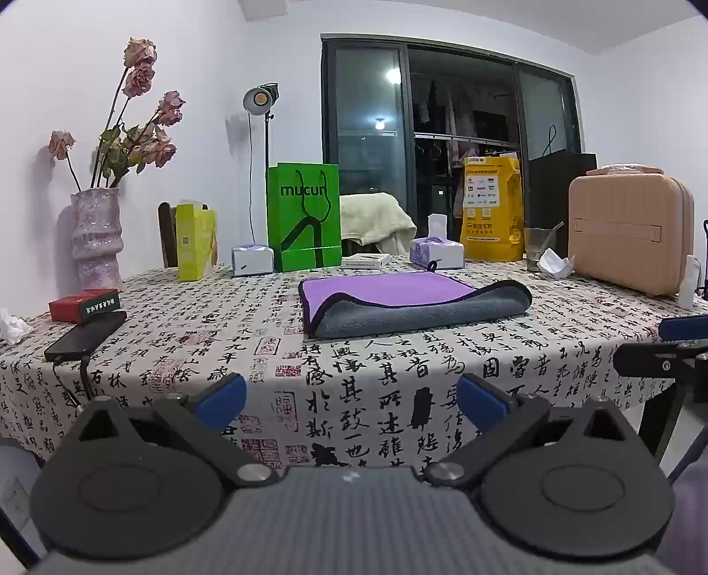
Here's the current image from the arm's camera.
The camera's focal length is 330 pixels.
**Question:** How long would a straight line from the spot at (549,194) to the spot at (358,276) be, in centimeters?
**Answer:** 60.3 centimeters.

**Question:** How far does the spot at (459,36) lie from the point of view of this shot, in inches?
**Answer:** 77.6 inches.

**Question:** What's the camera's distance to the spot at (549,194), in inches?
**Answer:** 30.5 inches.

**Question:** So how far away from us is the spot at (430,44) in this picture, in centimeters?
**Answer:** 200.4 centimeters.

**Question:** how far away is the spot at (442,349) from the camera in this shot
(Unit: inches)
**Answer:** 12.0 inches.

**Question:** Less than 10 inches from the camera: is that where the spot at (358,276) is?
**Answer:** No.

